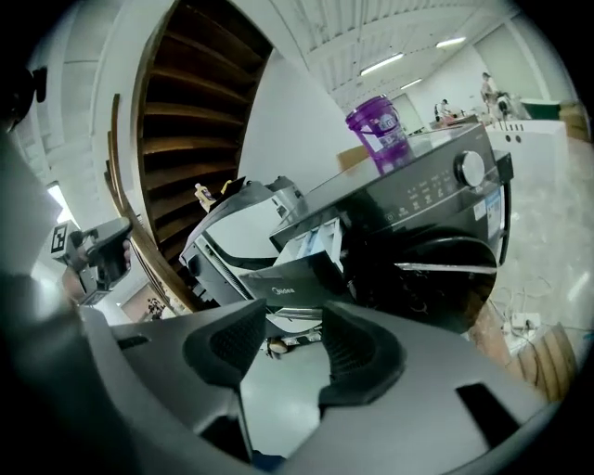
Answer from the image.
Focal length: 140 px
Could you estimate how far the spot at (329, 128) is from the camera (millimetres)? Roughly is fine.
1319mm
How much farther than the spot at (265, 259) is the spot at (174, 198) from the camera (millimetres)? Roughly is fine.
490mm
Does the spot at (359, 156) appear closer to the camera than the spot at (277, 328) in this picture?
nope
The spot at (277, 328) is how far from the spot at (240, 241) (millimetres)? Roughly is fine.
591mm
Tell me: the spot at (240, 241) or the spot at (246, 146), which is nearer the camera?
the spot at (240, 241)
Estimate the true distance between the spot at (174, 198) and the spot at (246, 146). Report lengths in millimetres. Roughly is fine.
1060mm
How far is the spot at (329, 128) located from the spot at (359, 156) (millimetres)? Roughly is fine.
573mm
